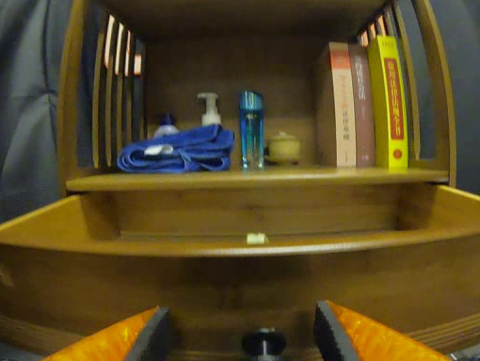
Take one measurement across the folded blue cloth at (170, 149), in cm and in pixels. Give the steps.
Actual size ≈ 18.9 cm
Opposite edges: (121, 152), (232, 146)
Size in the image = sqrt((232 - 121)^2 + (152 - 146)^2) = 111 px
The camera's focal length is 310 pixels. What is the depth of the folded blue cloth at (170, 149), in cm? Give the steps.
Depth = focal length * actual size / size in the image = 310 * 18.9 / 111 = 52.8 cm
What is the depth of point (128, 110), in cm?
61.7
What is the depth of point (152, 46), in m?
0.701
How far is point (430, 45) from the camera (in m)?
0.352
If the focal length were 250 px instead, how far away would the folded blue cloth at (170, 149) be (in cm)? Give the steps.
Depth = focal length * actual size / size in the image = 250 * 18.9 / 111 = 42.6 cm
